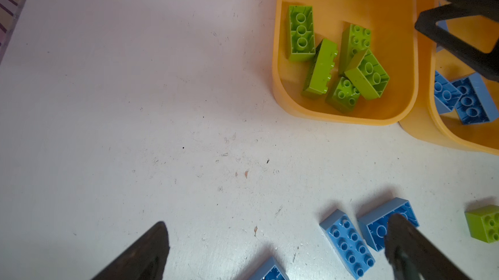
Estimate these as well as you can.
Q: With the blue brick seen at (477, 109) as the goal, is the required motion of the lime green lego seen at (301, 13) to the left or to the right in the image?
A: right
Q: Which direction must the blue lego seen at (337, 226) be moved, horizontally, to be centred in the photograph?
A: left
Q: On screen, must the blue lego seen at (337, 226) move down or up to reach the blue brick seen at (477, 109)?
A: up
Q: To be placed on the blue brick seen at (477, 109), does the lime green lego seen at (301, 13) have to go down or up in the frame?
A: down
